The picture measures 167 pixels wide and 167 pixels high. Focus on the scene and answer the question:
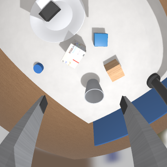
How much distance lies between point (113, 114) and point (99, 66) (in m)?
0.41

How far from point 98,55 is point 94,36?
9.4 centimetres

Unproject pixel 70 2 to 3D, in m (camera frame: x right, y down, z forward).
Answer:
(-0.045, -0.282, 0.242)

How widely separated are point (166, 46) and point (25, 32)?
658 millimetres

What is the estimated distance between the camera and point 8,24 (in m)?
0.27

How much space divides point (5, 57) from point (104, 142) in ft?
5.32

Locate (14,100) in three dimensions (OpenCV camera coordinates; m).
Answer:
(-1.403, 0.358, 1.553)

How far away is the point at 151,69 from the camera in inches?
15.37

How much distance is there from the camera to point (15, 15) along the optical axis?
0.25 metres

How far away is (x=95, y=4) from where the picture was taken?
0.822 feet

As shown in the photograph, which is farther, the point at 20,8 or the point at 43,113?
the point at 20,8

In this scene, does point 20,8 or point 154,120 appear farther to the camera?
point 154,120

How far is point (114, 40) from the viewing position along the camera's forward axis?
0.33 meters

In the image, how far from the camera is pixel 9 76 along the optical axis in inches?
48.61

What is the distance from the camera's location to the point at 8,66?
1.13 meters

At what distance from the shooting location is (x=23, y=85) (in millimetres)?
1324

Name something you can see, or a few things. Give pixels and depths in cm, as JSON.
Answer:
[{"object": "cube", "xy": [100, 39], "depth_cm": 28.8}, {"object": "box", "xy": [74, 54], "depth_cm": 27.0}, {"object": "plate", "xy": [62, 20], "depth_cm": 28.3}, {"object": "cup", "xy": [93, 93], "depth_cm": 42.7}, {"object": "cylinder", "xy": [38, 68], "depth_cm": 37.7}]

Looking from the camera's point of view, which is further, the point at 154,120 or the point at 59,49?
the point at 154,120
